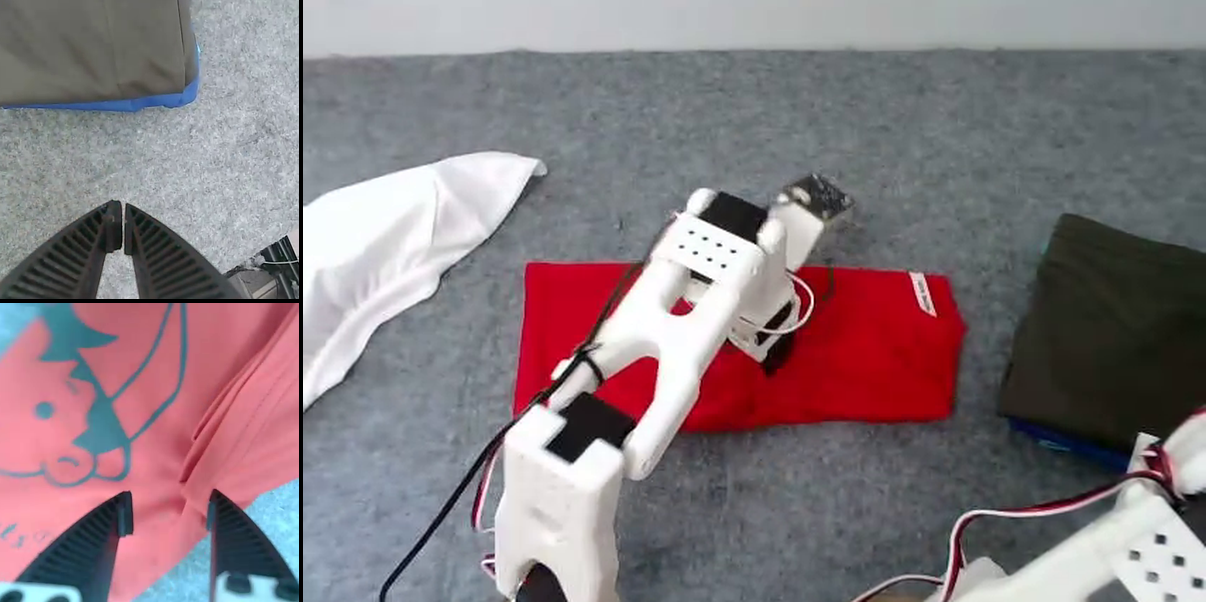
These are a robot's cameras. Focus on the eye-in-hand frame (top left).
| the spot at (35,288) distance from the olive shirt at (75,40) | 17 centimeters. |
| farther one between the spot at (35,288) and the olive shirt at (75,40) | The olive shirt at (75,40). |
| nearer the camera, the spot at (203,136) or the spot at (127,55) | The spot at (127,55). |
| more distant of the spot at (133,93) / the spot at (272,182) | The spot at (272,182). |
| the spot at (204,67) observed depth | 30 centimeters. |
| the spot at (185,250) camera distance | 10 centimeters. |
